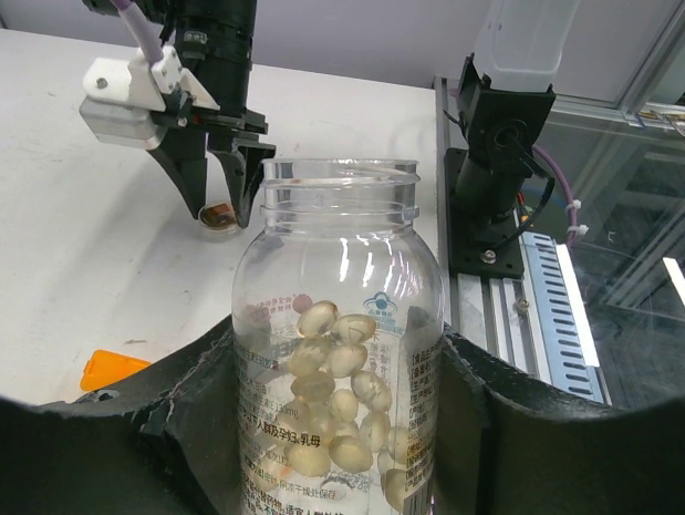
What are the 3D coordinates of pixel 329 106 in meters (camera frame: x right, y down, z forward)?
(-0.018, -0.203, 0.589)

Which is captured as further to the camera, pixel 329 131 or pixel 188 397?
pixel 329 131

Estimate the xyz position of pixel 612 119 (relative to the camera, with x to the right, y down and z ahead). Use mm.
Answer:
(399, -204, 642)

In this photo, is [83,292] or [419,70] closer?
[83,292]

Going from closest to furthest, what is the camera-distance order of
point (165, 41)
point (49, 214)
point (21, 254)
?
point (165, 41) → point (21, 254) → point (49, 214)

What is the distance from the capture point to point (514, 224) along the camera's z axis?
0.45 m

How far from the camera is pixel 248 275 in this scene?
9.6 centimetres

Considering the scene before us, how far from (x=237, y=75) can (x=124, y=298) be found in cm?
19.9

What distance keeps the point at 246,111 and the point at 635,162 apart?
0.51m

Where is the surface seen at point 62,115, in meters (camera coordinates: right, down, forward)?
(-0.341, -0.172, 0.522)

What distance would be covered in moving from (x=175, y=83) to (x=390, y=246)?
21.9cm

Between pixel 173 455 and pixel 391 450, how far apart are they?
0.146ft

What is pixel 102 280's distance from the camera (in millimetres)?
362

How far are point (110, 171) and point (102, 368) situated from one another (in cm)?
26.5

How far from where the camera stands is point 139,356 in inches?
12.56

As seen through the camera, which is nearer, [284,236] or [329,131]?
[284,236]

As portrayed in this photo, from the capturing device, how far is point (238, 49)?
0.32 metres

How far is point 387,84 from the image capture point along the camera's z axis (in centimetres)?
65.0

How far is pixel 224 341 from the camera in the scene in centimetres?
10.7

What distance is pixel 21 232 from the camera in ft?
1.28

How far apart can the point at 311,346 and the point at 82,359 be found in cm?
29.7

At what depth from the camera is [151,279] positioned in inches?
14.47

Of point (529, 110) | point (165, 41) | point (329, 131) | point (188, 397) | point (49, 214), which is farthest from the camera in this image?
point (329, 131)
